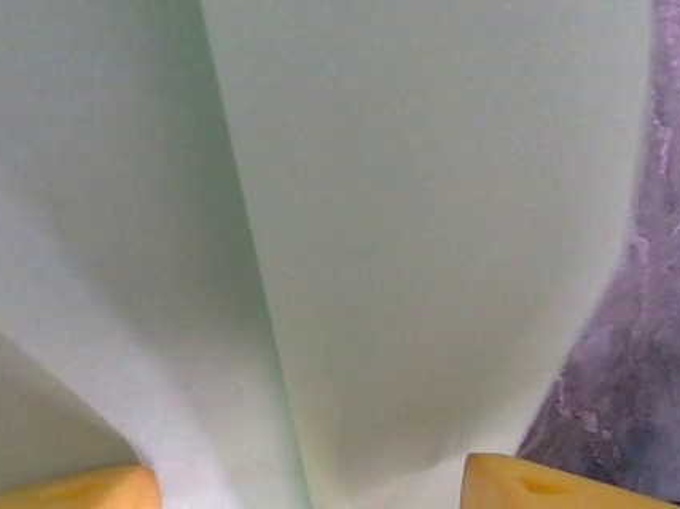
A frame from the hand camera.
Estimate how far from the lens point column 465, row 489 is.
approx. 92 millimetres

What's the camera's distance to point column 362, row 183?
approx. 84 millimetres

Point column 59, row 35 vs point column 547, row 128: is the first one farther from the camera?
no

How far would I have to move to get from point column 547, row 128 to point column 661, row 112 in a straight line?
approx. 24 millimetres

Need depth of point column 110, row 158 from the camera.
approx. 68 millimetres

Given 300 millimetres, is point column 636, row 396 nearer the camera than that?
yes

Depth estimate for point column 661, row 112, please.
approx. 105 millimetres

